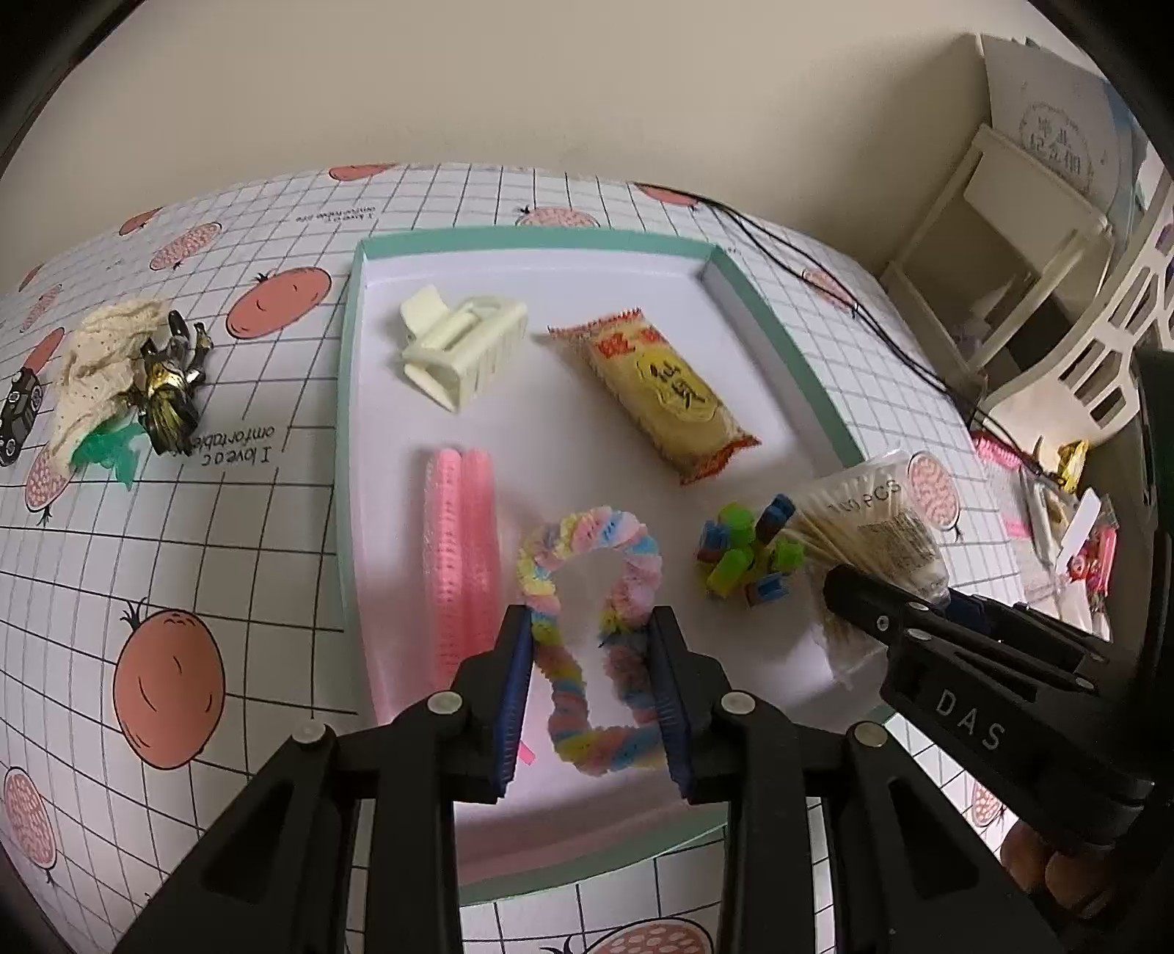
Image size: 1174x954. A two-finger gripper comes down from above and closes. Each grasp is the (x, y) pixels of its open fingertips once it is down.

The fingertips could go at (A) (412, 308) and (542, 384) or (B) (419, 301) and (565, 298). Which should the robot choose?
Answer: A

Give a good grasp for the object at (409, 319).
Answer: [[382, 359], [547, 353]]

